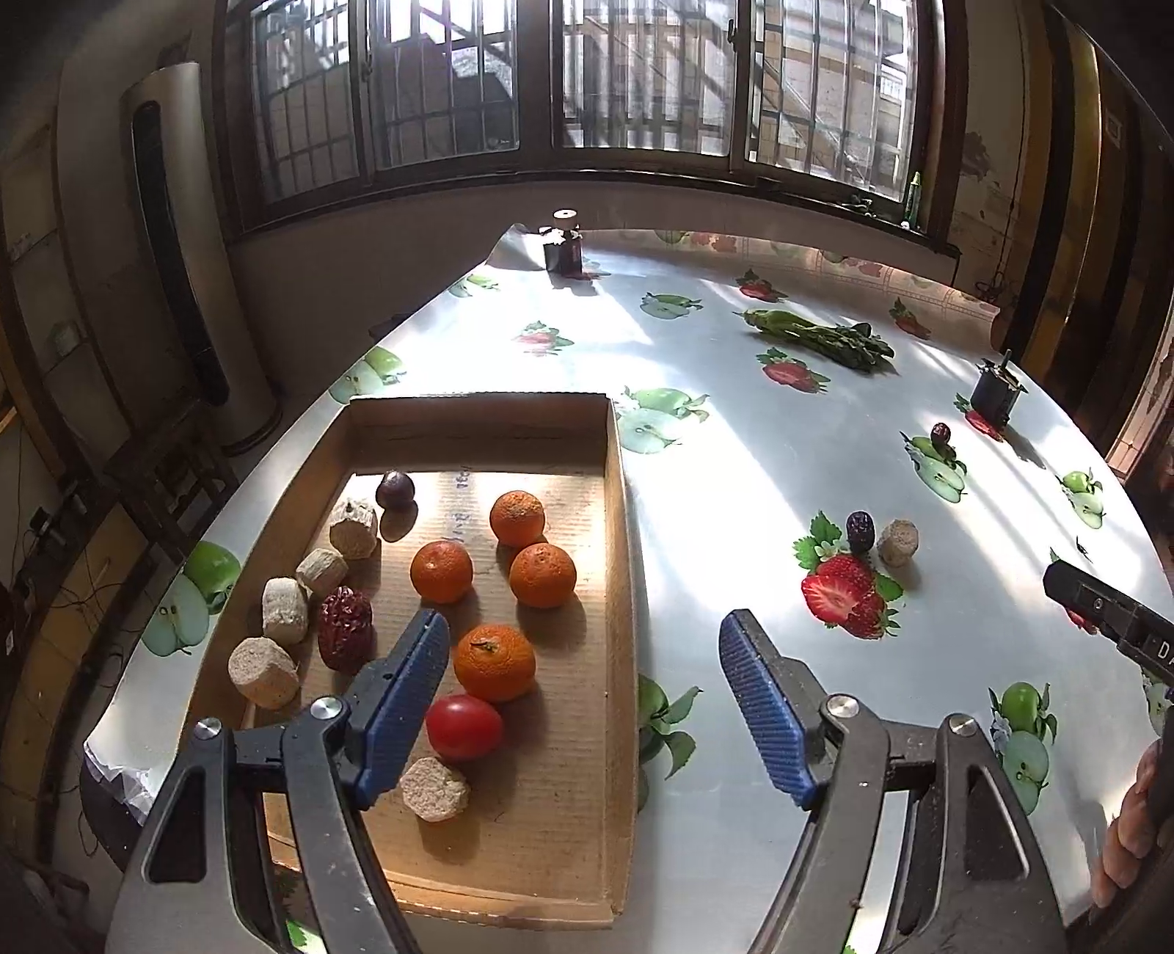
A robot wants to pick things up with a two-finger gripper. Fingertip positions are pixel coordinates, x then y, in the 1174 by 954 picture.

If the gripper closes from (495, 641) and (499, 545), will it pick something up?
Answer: No

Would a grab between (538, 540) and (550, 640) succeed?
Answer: Yes

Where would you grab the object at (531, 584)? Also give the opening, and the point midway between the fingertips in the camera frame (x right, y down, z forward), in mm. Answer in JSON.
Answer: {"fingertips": [[493, 592], [597, 580]], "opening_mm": 54, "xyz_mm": [-21, 48, 230]}

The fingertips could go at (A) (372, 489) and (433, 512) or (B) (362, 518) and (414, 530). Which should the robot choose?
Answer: A

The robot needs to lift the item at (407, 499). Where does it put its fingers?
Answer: [[371, 492], [433, 509]]

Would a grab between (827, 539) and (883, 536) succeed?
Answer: No

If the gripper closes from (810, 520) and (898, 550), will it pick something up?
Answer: No

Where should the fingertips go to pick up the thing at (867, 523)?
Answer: [[837, 564], [872, 511]]

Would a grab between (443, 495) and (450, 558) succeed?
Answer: No

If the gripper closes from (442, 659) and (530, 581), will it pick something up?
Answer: No

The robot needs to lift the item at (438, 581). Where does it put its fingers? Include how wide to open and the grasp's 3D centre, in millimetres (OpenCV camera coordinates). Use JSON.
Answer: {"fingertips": [[400, 604], [493, 565]], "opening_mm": 55, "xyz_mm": [-74, 48, 229]}

